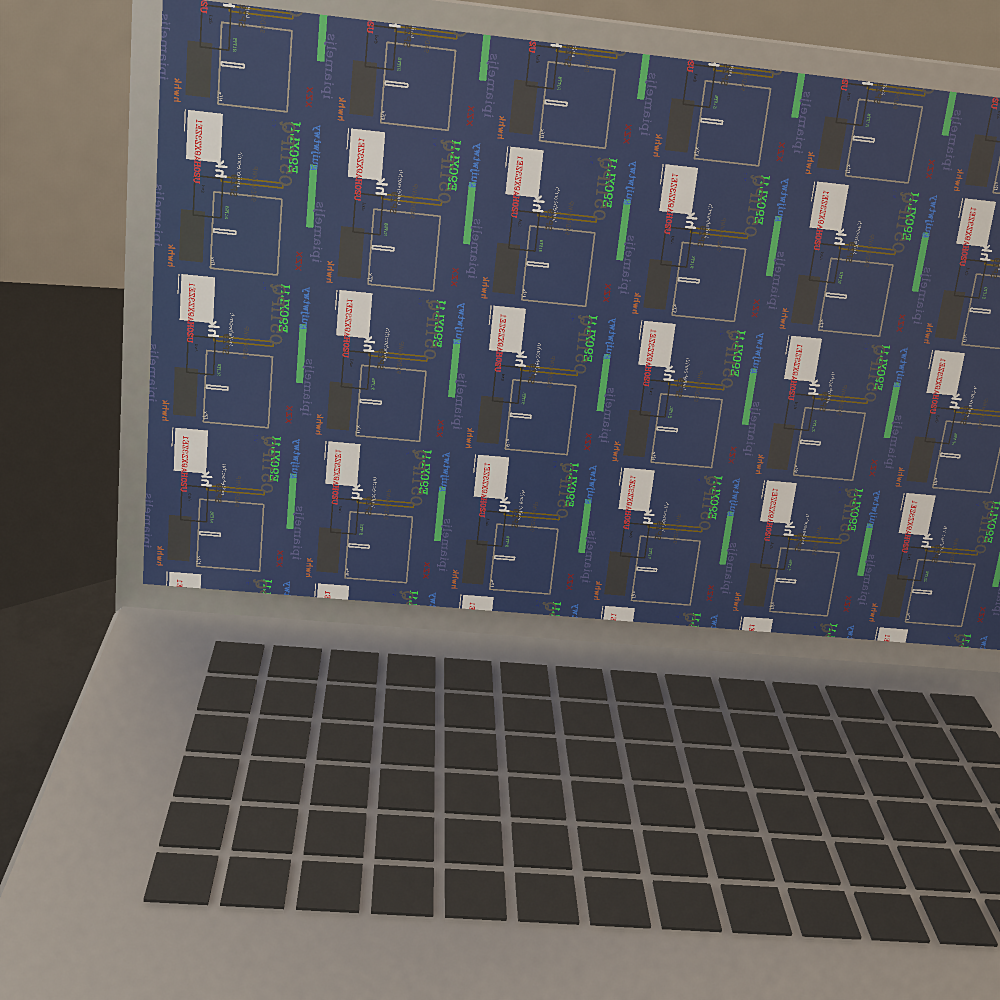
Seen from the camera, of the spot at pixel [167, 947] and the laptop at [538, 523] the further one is the laptop at [538, 523].
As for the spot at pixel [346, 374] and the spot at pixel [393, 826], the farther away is the spot at pixel [346, 374].
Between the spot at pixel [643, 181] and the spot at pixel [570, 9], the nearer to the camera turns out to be the spot at pixel [643, 181].
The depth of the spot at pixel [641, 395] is forty-one centimetres.
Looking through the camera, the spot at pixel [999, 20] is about three hundred eleven centimetres away.
